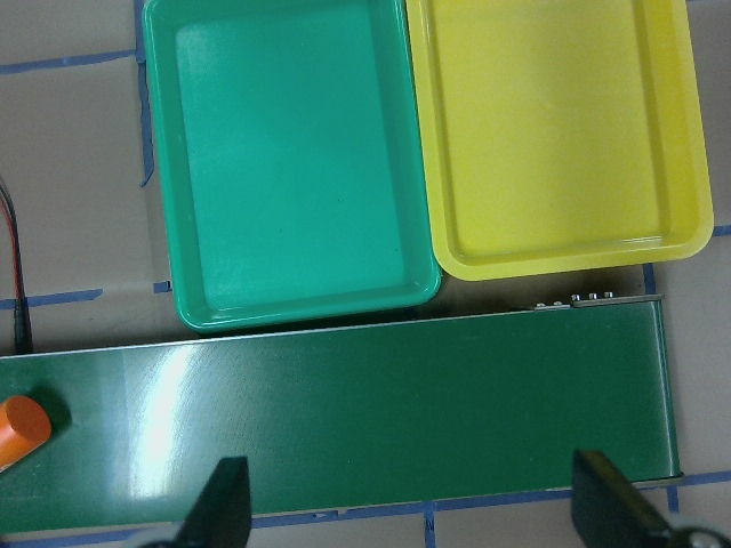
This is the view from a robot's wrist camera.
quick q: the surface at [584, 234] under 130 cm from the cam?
yes
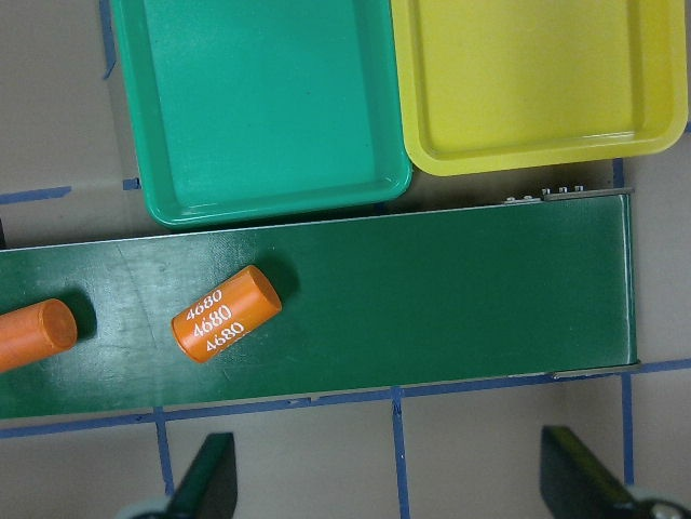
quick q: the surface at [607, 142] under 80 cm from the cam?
yes
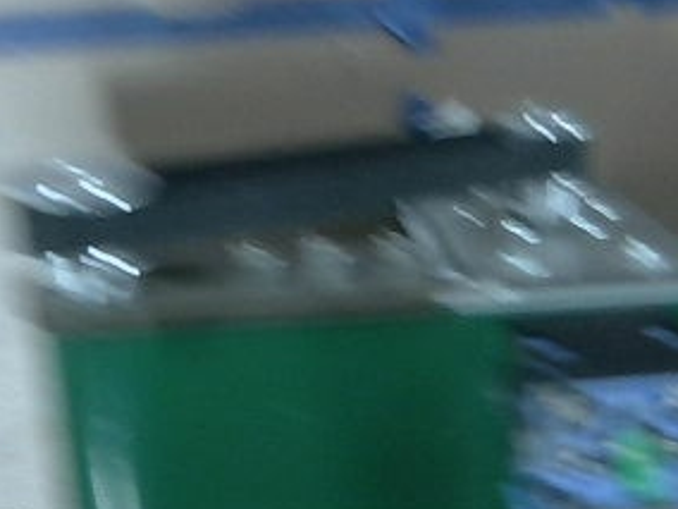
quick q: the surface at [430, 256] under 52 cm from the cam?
yes
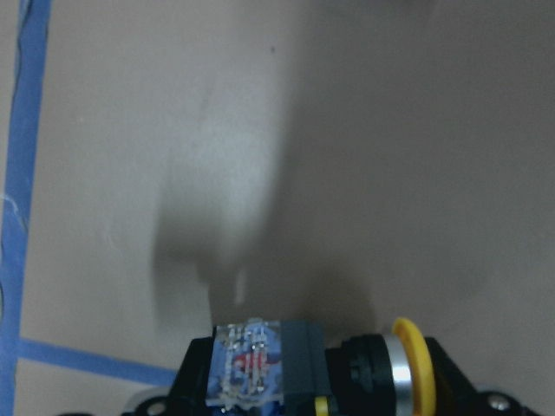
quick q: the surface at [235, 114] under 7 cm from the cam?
no
